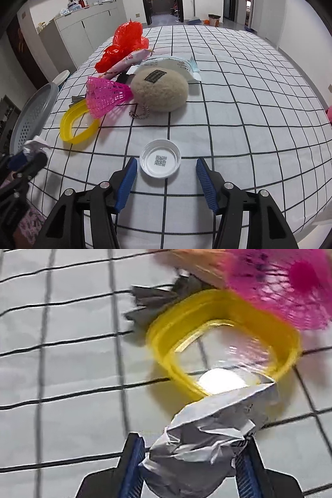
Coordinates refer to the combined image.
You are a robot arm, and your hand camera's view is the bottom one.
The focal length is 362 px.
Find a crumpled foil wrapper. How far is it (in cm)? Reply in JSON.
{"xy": [199, 457], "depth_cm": 10.2}
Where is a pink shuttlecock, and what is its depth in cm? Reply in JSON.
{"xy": [279, 280], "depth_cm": 23.1}
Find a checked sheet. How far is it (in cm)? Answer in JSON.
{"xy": [84, 289], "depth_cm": 24.4}
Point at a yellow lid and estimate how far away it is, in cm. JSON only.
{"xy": [223, 351], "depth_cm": 20.6}
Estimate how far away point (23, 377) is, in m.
0.196
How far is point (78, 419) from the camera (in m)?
0.179
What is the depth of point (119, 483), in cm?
8.8
